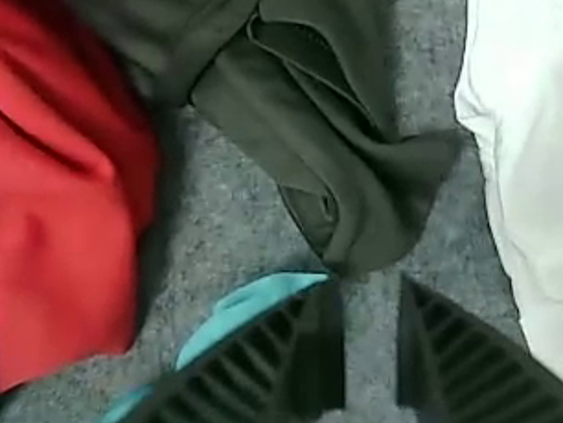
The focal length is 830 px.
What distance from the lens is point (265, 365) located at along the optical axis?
0.370 ft

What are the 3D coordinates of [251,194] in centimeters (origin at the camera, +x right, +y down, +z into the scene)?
(-1.1, -0.6, 29.6)

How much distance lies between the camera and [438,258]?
0.904ft

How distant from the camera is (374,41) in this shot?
0.277 meters

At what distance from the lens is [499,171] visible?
275mm

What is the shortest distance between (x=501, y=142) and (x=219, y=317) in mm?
110

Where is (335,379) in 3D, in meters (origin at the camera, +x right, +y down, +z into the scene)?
(0.008, 0.026, 0.129)

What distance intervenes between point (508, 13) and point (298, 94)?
0.082m

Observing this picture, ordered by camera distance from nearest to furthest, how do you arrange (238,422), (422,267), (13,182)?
(238,422), (13,182), (422,267)

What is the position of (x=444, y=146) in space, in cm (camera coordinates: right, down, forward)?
(5.4, -2.2, 27.2)

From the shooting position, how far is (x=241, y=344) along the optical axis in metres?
0.117

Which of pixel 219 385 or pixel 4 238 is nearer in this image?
pixel 219 385

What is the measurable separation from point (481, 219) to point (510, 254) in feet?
0.050

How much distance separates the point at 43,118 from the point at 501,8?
6.04 inches

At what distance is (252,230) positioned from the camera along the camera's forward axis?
0.960 ft

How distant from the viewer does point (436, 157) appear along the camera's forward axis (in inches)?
10.57

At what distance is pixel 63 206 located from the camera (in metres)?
0.256

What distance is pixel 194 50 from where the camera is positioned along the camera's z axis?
0.854 feet

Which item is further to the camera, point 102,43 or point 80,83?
point 102,43

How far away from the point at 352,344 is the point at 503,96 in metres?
0.099

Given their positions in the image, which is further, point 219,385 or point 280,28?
point 280,28

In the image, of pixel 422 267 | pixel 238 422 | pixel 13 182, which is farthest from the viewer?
pixel 422 267

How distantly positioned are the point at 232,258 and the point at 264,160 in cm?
4.2
